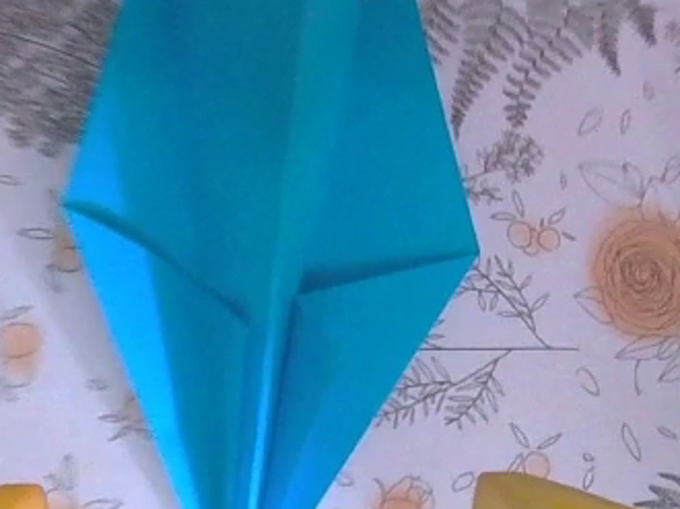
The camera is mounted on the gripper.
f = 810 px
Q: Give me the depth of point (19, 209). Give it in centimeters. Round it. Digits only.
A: 25
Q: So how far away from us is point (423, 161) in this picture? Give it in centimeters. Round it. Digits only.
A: 26
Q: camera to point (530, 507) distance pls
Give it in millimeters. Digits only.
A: 84
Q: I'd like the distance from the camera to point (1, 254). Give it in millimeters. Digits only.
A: 244
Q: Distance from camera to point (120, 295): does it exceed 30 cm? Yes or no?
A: No.
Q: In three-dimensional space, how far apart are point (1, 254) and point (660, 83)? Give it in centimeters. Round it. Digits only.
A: 24
